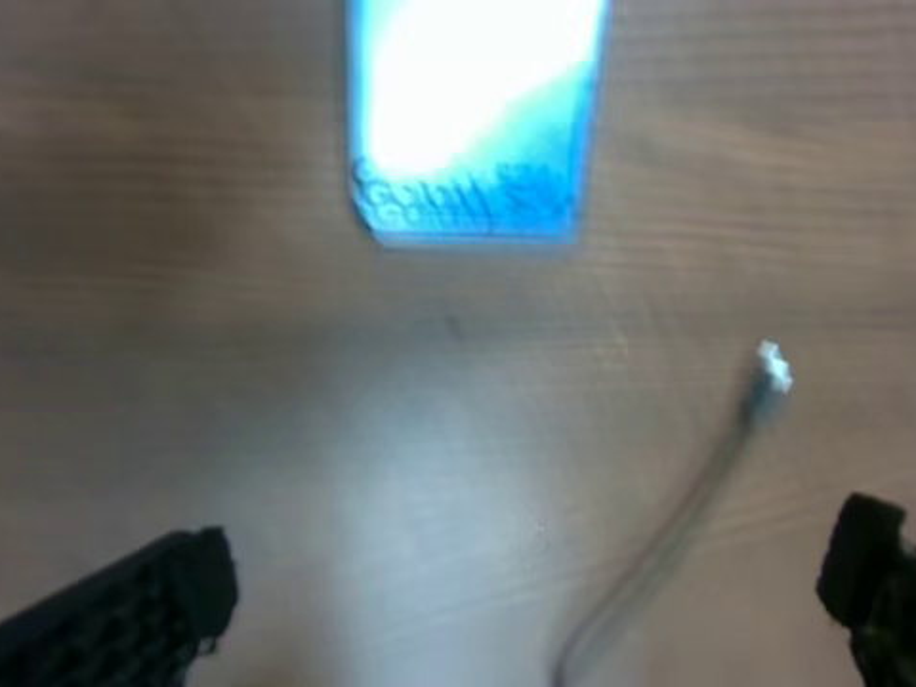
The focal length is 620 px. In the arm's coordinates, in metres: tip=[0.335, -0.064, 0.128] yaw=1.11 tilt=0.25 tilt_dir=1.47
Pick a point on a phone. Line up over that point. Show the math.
Phone: at (474, 69)
Spot straight below the gripper: (412, 298)
Gap right in the picture ~ 0.022 m
Gap up in the picture ~ 0.077 m
Picture right, in the arm's axes = (cos(yaw), sin(yaw)) = (cos(1.11), sin(1.11)) = (0.445, 0.896)
Picture up, in the arm's axes = (-sin(yaw), cos(yaw)) = (-0.896, 0.445)
Move = gap right * picture right + gap up * picture up = 0.022 * (0.445, 0.896) + 0.077 * (-0.896, 0.445) = (-0.059, 0.054) m
Target = tip + move = (0.335, -0.064) + (-0.059, 0.054) = (0.276, -0.010) m
Length of the move = sqrt((-0.059)**2 + 0.054**2) = 0.080 m
Lined up already (within 0.02 m)? 0.080 >= 0.02, so no
